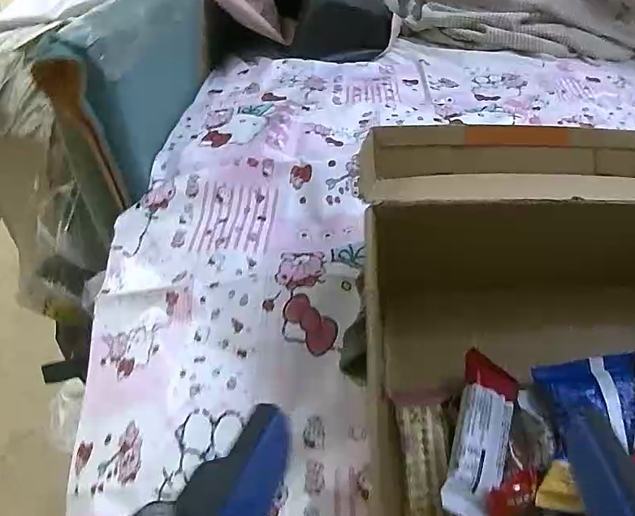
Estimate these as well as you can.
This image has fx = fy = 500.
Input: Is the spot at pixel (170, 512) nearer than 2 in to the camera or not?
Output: no
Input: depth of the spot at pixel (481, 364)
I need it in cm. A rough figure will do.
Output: 30 cm.
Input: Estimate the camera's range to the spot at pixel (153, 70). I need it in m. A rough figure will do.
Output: 0.59 m or so.
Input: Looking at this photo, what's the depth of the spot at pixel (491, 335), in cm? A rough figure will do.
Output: 33 cm, roughly.
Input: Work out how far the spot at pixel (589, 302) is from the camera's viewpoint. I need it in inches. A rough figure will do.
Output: Estimated at 13 in.
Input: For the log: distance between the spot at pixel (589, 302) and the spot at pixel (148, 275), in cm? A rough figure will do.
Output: Somewhere around 40 cm.
